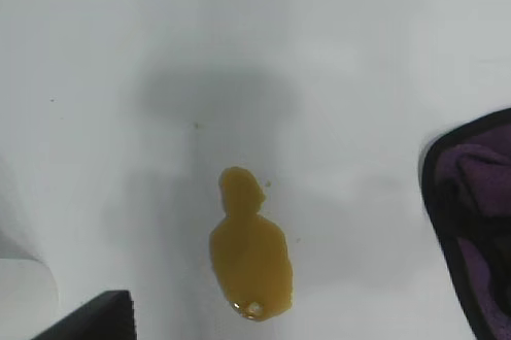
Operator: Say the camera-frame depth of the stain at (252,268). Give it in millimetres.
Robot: The camera is separated from the stain at (252,268) by 289 millimetres.
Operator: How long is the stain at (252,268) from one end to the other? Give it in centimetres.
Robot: The overall length of the stain at (252,268) works out to 8.7 centimetres.
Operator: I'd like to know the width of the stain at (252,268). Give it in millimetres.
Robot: The breadth of the stain at (252,268) is about 44 millimetres.
